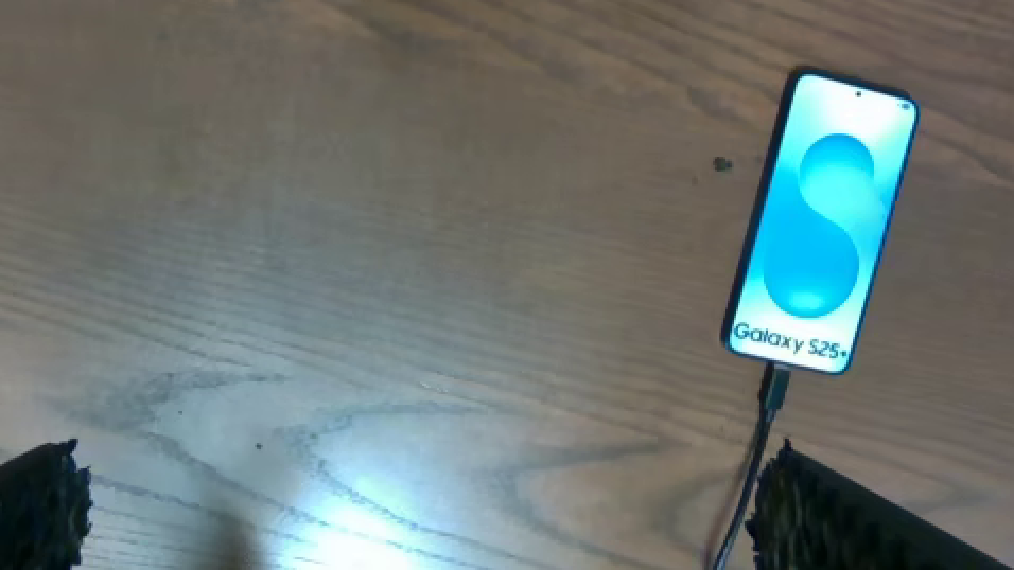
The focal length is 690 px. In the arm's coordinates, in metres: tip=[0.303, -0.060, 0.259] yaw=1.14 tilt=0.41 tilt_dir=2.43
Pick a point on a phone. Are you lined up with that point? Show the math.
Phone: at (847, 126)
Where the gripper would land: (362, 276)
Offset right in the image ≈ 0.262 m
Offset up in the image ≈ 0.084 m
Image right, in the arm's axes = (cos(yaw), sin(yaw)) = (cos(1.14), sin(1.14)) = (0.418, 0.909)
Image up, in the arm's axes = (-sin(yaw), cos(yaw)) = (-0.909, 0.418)
Move = offset right × image right + offset up × image up = 0.262 × (0.418, 0.909) + 0.084 × (-0.909, 0.418) = (0.033, 0.273) m
Target = tip + move = (0.303, -0.060) + (0.033, 0.273) = (0.336, 0.213) m
Length of the move = √(0.033² + 0.273²) = 0.275 m
Lined up (within 0.02 m)? 0.275 ≥ 0.02, so no
